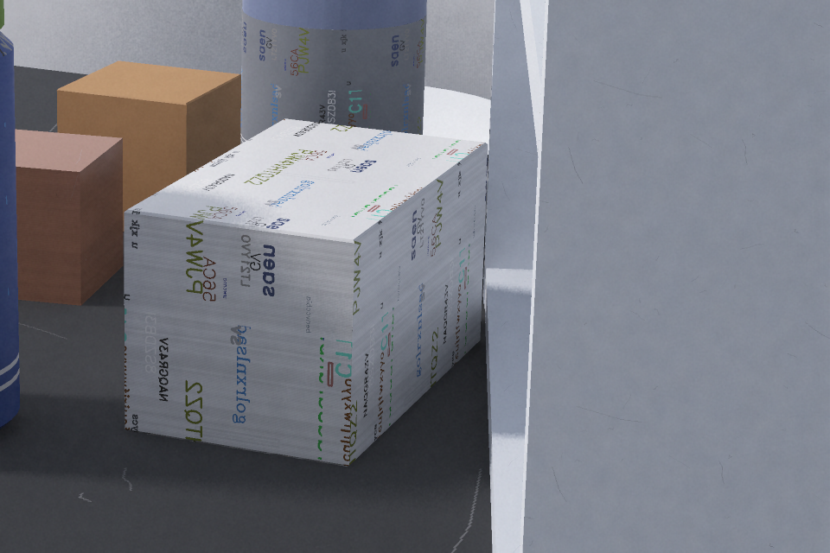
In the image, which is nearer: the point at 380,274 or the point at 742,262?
the point at 742,262

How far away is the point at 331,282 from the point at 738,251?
11.65 inches

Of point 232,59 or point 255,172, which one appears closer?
point 255,172

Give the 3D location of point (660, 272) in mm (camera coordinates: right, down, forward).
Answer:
(45, -1, 468)

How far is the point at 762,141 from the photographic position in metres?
0.460

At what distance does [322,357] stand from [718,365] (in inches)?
11.71

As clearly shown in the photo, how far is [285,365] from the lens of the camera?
76.3 cm

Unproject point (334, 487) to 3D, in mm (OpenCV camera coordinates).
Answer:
(-24, 63, 750)

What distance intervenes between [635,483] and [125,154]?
0.531 metres

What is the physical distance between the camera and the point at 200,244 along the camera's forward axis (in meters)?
0.761

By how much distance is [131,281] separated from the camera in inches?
30.42

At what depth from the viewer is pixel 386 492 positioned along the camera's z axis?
2.453 feet

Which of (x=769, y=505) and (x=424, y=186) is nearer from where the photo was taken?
(x=769, y=505)

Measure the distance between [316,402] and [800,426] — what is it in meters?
0.304

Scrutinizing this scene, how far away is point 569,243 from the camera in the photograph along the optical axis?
46.6 centimetres

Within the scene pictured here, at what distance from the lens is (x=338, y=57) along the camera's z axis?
89.4 cm

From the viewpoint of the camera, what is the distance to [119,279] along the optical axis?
3.066ft

